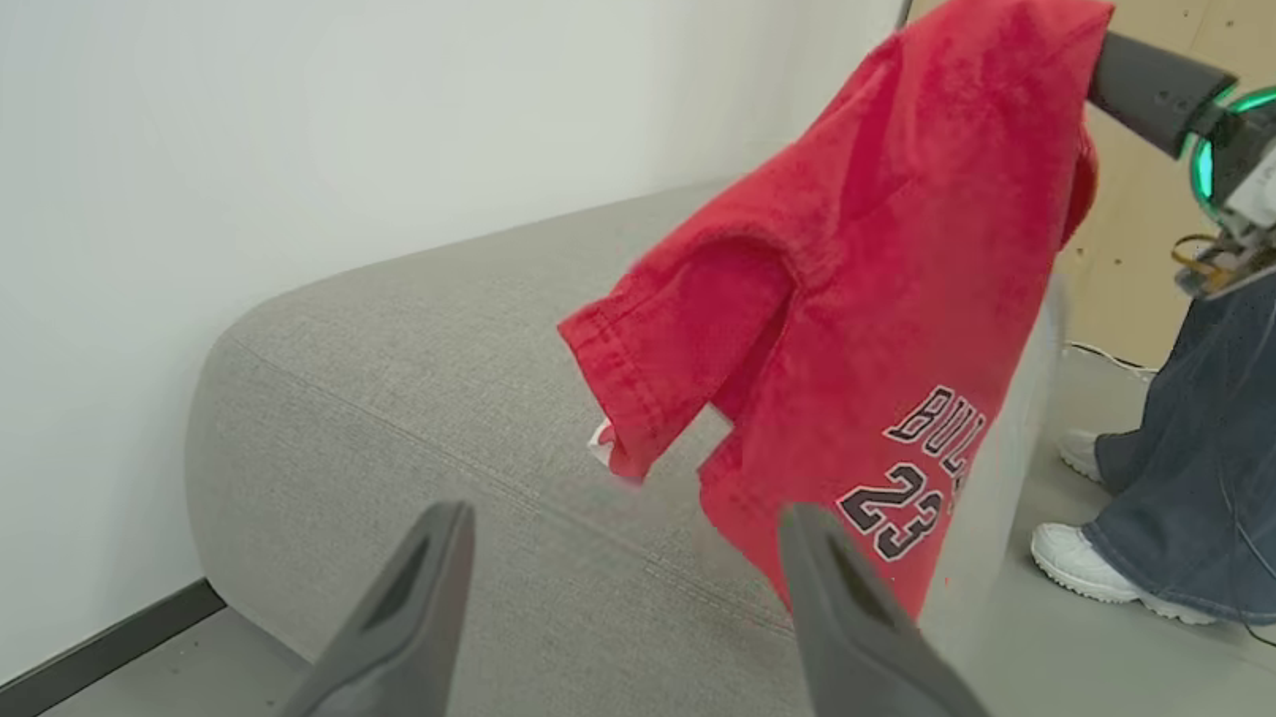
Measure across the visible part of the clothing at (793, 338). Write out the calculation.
True size: about 18.8 cm
Edge pixels: (715, 525), (931, 13)
Size in pixels = sqrt((931 - 715)^2 + (525 - 13)^2) = 556 px
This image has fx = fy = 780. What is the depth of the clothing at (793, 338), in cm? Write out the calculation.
Distance = focal length * true size / size in pixels = 780 * 18.8 / 556 = 26.4 cm
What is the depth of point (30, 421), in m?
0.53
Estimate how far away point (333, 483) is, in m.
0.49
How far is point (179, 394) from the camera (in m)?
0.61
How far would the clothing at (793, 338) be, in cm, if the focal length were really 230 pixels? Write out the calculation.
Distance = focal length * true size / size in pixels = 230 * 18.8 / 556 = 7.8 cm
